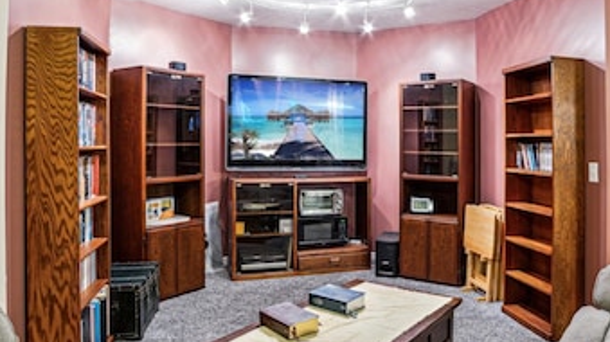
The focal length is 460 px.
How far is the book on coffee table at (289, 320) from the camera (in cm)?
208.0
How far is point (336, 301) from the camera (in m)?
2.377
